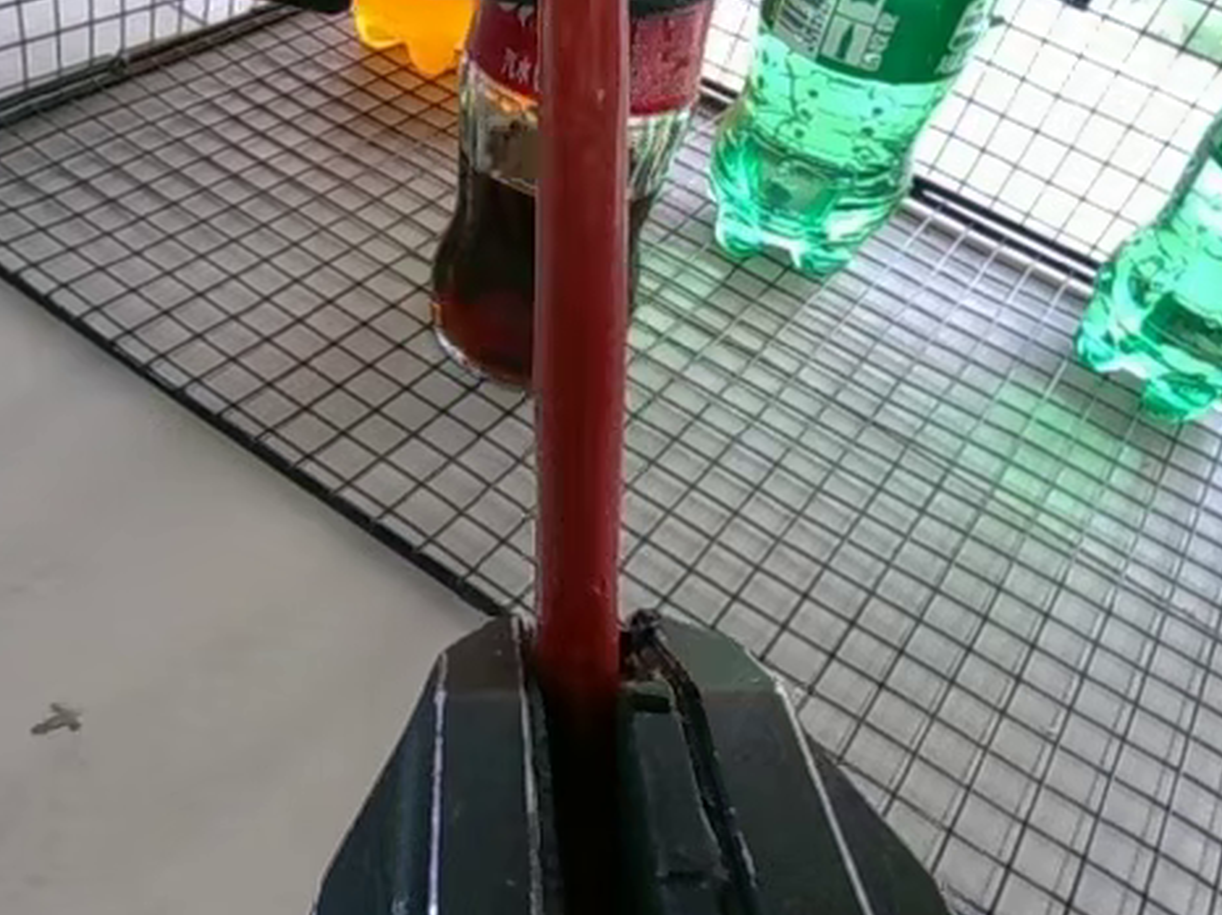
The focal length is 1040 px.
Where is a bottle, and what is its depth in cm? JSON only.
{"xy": [874, 11], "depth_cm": 26.2}
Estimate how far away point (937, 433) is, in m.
0.29
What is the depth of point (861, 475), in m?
0.28
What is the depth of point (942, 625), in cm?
24.7
